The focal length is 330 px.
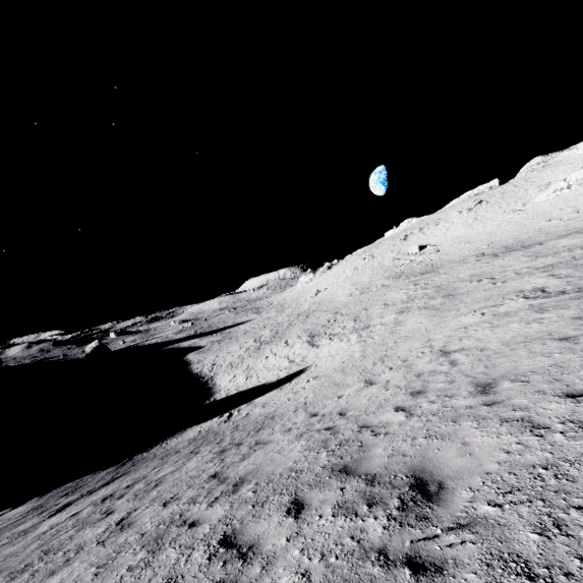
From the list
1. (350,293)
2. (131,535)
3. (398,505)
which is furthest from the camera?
(350,293)

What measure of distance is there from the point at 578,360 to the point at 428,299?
21670 mm

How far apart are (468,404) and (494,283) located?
63.3 ft

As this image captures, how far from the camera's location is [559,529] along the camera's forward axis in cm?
289

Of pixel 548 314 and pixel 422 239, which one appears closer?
pixel 548 314

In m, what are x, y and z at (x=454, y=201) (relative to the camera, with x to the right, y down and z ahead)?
(36.63, -20.06, 71.84)

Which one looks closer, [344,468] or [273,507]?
[273,507]

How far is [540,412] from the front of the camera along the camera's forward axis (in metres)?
5.12

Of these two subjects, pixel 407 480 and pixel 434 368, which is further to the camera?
pixel 434 368

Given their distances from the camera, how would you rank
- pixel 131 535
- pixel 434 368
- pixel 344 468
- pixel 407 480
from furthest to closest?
pixel 434 368 → pixel 131 535 → pixel 344 468 → pixel 407 480

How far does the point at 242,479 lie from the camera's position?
7259 mm

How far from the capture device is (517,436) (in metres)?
4.69

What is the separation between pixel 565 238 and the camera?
29.3m

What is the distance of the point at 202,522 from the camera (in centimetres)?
567

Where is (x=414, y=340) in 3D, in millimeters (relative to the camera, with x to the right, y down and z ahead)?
(6865, 2733, 18002)

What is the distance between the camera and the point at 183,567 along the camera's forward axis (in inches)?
176

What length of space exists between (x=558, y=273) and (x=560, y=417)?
1753 cm

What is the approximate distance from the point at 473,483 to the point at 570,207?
48.9m

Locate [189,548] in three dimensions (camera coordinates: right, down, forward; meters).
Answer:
(-1.49, 3.78, 4.89)

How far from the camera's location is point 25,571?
640 cm

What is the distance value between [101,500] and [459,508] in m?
10.9

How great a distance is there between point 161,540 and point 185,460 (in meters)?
6.97

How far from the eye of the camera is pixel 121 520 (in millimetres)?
7493
